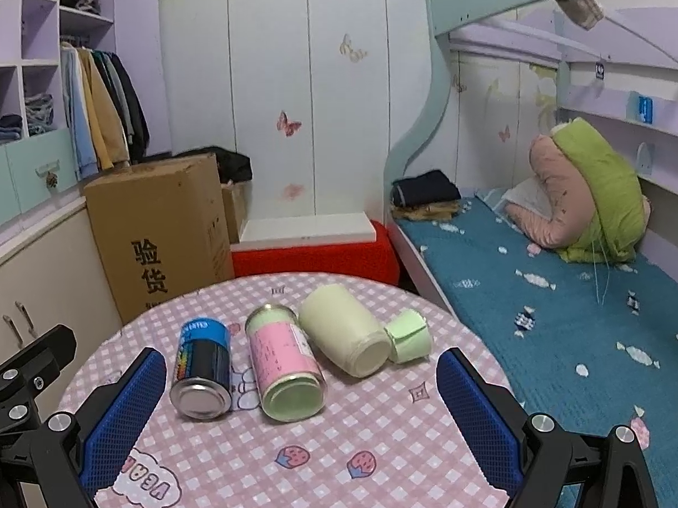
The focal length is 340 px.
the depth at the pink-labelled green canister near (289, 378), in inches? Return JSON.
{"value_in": 12.0}
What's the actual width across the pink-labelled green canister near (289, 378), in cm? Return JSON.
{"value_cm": 6.3}
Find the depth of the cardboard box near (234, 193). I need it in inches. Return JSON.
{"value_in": 59.5}
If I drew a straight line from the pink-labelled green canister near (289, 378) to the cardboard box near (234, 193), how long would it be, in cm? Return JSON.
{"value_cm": 130.2}
